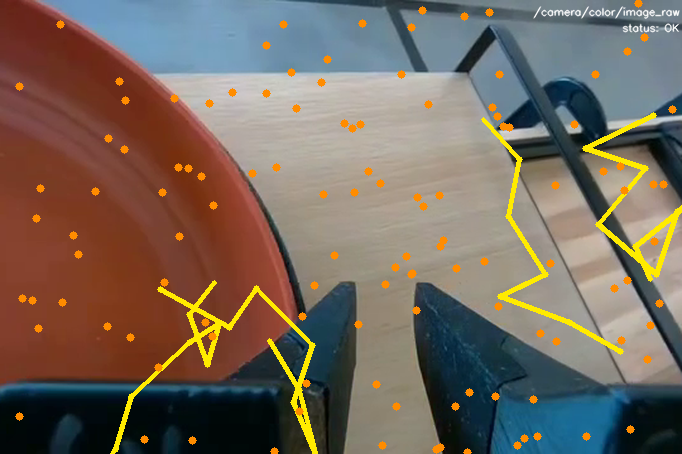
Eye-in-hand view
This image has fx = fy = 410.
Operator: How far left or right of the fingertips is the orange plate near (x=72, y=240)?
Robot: 101 mm to the left
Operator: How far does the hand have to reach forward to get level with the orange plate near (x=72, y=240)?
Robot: 25 mm
